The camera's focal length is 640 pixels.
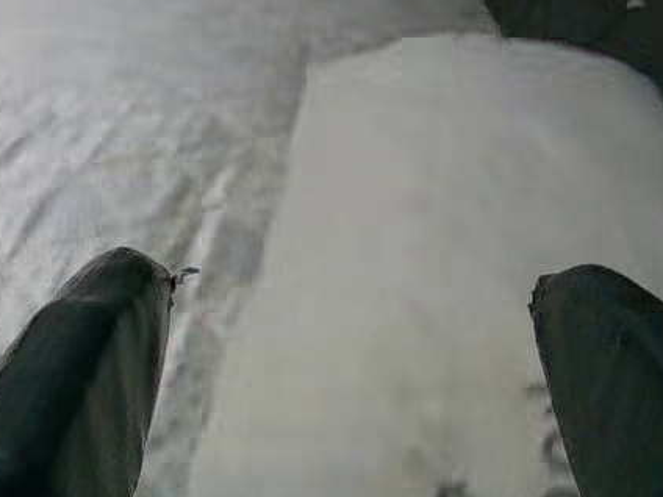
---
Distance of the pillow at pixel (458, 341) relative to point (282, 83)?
About 0.631 m.
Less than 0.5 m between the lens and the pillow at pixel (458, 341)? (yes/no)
Yes.
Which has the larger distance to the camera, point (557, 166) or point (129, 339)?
Point (557, 166).
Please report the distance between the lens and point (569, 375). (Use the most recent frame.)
About 0.093 m.
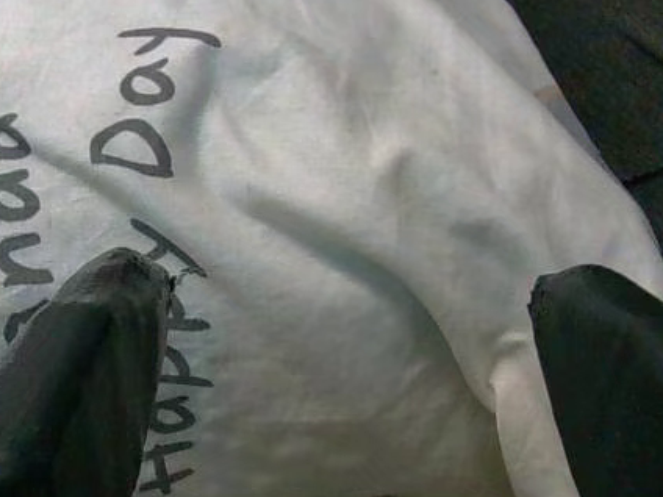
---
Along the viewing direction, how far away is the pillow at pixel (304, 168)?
About 0.188 m.
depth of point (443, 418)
About 0.205 m.
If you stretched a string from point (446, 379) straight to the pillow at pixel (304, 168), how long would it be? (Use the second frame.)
About 0.079 m.
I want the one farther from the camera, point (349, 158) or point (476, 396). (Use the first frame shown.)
Point (349, 158).
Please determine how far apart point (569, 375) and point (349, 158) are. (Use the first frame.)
About 0.334 m.
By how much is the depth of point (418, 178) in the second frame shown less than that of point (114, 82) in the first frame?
0.559 m.
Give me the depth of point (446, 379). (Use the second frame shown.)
About 0.200 m.
